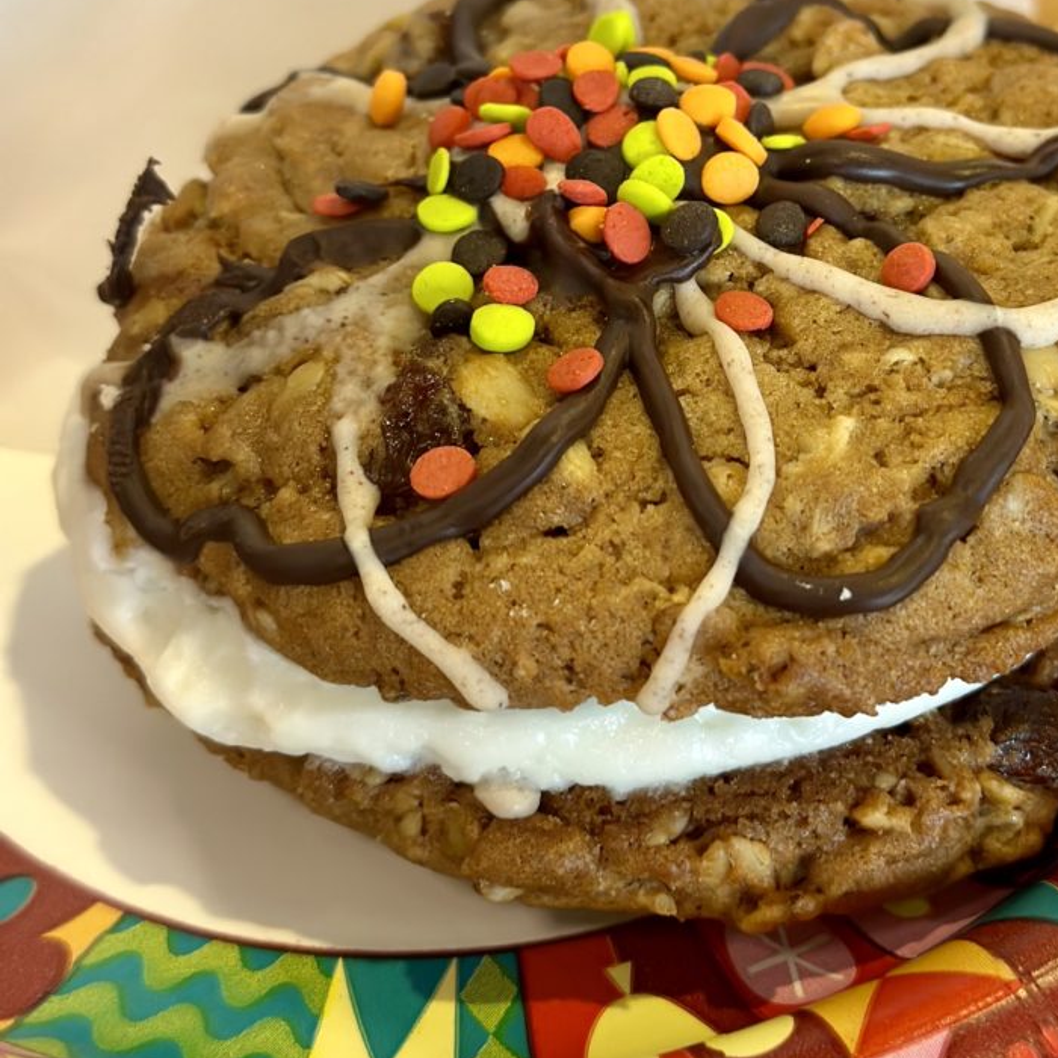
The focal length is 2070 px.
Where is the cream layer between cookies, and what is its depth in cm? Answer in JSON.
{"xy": [402, 733], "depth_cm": 17.6}
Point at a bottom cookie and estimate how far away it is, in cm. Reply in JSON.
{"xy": [839, 794], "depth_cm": 17.9}
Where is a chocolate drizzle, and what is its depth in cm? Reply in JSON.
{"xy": [626, 334], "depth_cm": 17.1}
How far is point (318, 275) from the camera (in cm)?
18.3
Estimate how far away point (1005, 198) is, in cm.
18.6
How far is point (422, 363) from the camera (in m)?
0.17
